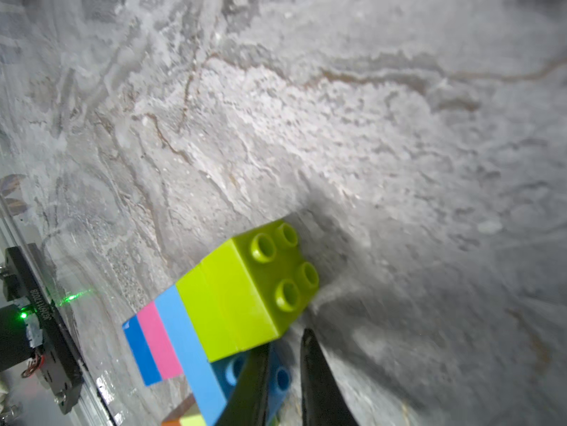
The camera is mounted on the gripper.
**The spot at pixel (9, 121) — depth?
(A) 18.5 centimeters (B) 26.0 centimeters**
B

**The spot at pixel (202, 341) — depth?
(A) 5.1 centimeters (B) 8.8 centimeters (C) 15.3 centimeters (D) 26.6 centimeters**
B

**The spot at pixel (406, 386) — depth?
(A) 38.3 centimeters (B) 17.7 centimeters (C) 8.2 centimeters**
C

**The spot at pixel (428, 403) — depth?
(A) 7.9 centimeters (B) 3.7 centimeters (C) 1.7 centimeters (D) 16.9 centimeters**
A

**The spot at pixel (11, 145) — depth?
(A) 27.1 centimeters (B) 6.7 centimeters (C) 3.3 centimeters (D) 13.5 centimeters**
A

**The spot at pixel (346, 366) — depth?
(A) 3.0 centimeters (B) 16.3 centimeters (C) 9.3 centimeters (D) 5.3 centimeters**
C

